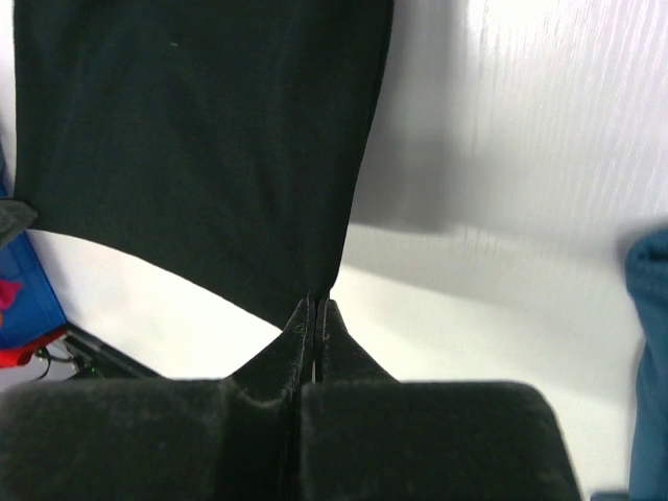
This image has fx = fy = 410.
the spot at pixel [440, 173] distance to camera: 6.8 in.
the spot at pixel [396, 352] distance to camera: 9.2 in.
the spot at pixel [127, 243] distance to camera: 10.8 in.
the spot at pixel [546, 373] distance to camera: 7.4 in.
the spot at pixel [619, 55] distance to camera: 4.9 in.
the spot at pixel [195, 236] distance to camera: 9.3 in.
